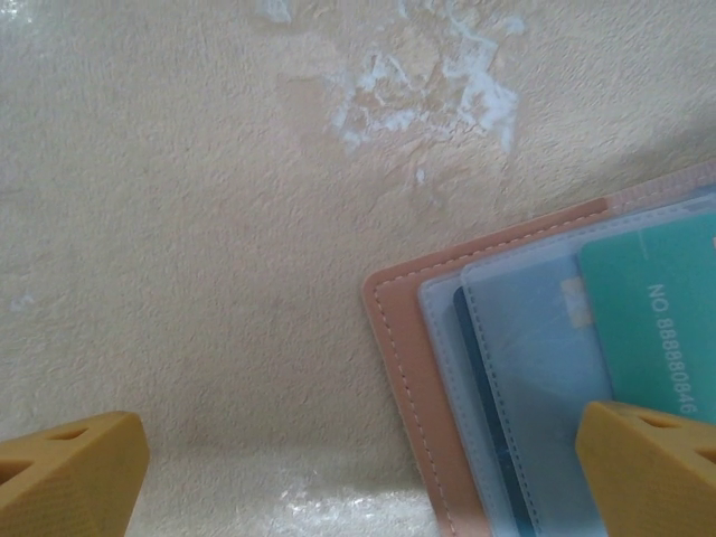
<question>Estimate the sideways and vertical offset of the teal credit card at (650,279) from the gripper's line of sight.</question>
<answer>You'd go 0.060 m to the right and 0.031 m up.</answer>
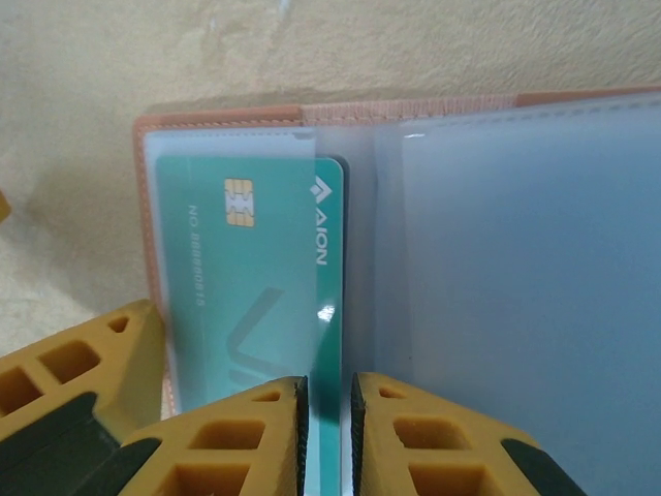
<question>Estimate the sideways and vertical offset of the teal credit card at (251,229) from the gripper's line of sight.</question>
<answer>You'd go 0.019 m to the left and 0.033 m up.</answer>
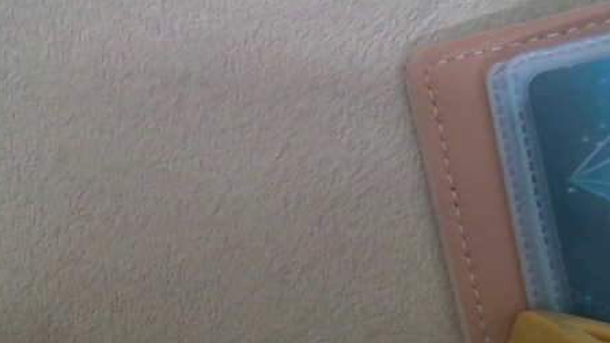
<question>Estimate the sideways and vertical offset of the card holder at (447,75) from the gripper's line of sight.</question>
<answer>You'd go 0.035 m to the right and 0.043 m up.</answer>
